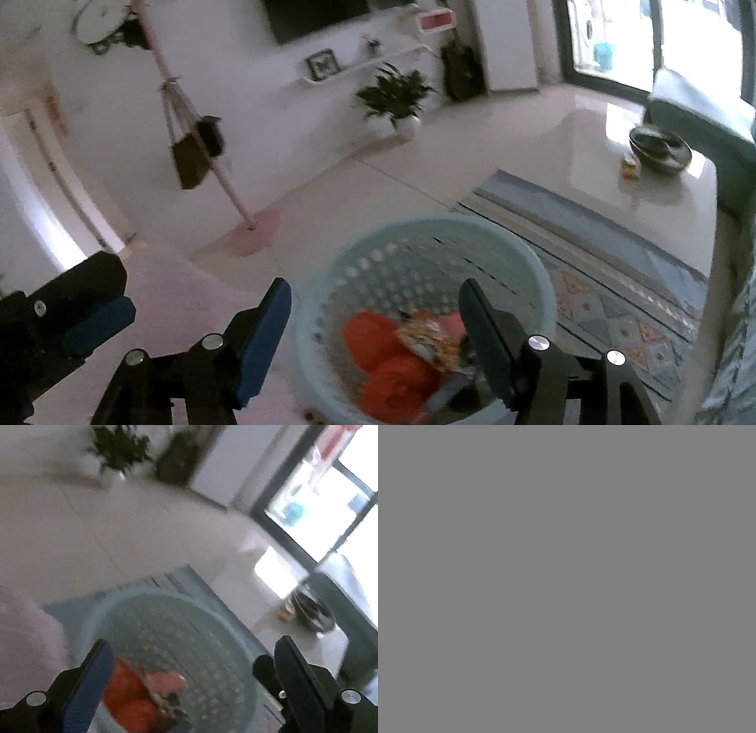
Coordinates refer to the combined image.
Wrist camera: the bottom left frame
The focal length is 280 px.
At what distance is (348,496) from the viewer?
291.7cm

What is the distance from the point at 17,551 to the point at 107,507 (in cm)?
74.3

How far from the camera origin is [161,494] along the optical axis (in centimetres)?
223.1

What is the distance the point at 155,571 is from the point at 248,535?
133.3cm

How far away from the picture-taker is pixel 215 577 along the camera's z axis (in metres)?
1.023

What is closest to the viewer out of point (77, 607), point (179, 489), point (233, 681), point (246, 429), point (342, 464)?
point (233, 681)

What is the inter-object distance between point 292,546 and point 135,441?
6.569ft

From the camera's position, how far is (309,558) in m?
2.799

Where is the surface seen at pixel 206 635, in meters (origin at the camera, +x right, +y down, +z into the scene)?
(0.026, 0.088, 0.428)

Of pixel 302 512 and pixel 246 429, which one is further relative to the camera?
pixel 302 512

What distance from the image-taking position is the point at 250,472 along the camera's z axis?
8.092 ft

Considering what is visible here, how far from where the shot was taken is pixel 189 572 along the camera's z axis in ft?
3.087

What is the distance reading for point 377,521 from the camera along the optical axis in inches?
93.92

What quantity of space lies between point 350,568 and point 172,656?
6.729ft

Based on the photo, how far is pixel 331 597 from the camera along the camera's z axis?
1.545 m

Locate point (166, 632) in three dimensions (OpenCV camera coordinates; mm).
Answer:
(-35, 84, 426)

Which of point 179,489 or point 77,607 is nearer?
point 77,607

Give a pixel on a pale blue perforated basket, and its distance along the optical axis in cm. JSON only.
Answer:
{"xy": [223, 648], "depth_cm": 42.4}
